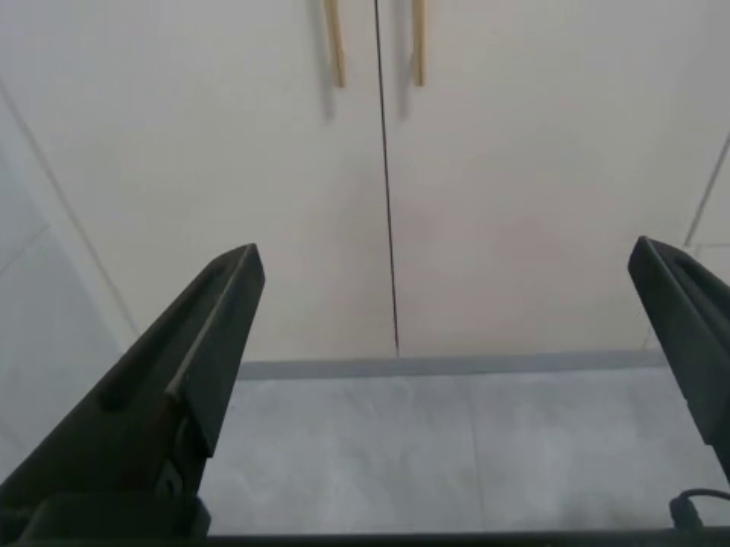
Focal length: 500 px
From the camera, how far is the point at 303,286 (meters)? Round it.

0.74

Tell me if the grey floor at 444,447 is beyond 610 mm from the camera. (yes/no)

yes

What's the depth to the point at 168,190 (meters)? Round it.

0.63

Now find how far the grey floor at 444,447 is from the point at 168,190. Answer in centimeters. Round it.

58

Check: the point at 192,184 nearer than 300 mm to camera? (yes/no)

no

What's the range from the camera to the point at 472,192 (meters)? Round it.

0.62

